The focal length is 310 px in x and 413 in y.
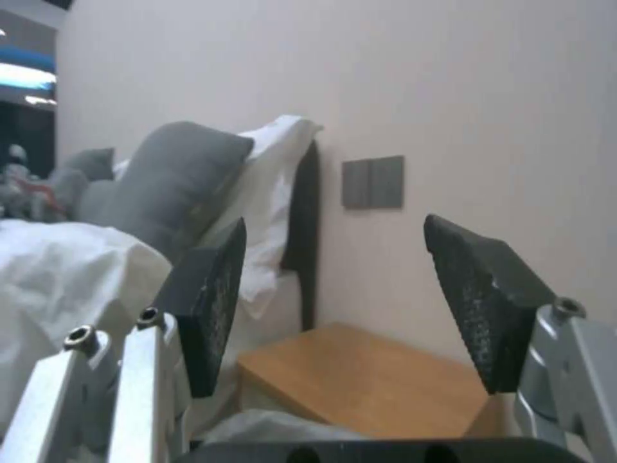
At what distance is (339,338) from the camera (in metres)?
0.740

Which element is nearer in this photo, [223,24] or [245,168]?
[245,168]

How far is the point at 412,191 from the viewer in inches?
27.47

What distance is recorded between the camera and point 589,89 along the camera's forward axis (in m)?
0.501

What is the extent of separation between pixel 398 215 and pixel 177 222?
0.473 metres

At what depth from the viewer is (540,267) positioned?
0.543 metres

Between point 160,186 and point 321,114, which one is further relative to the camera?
point 321,114

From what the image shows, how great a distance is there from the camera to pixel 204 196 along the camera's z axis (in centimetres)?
51.9

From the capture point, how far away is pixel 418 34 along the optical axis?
2.243ft

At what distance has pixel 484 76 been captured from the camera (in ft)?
1.960

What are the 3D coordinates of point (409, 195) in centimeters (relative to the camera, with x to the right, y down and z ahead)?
(22.6, -6.0, 70.5)

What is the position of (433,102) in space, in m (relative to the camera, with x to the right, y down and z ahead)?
(0.266, -0.206, 0.665)

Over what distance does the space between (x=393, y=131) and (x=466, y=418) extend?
466 mm

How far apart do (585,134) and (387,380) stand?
45.1 cm

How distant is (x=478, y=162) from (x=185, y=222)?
54.7 centimetres

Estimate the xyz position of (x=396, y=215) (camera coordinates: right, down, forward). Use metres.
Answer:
(0.204, -0.027, 0.724)

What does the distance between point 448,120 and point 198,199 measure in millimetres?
507

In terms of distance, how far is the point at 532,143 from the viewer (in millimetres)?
546

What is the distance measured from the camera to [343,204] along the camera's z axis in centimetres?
82.0

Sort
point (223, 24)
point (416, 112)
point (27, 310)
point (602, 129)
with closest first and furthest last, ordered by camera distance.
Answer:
point (27, 310)
point (602, 129)
point (416, 112)
point (223, 24)

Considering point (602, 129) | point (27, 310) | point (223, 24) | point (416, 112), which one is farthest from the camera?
point (223, 24)

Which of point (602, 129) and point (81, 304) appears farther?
point (602, 129)

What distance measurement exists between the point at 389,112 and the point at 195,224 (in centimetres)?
47.9
